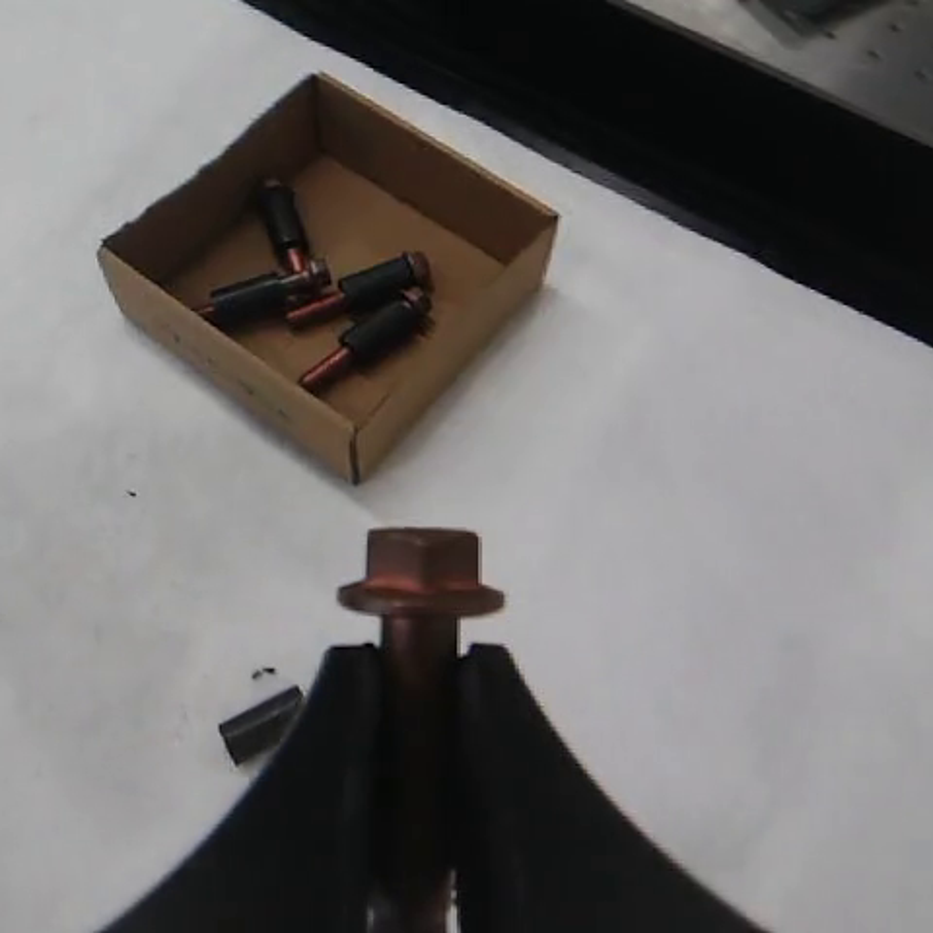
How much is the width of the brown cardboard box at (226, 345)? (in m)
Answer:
0.157 meters
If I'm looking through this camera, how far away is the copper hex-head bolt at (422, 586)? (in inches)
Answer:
4.3 inches
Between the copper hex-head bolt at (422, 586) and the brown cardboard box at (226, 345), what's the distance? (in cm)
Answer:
30.9 centimeters
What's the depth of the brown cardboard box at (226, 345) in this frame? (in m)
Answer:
0.402 meters
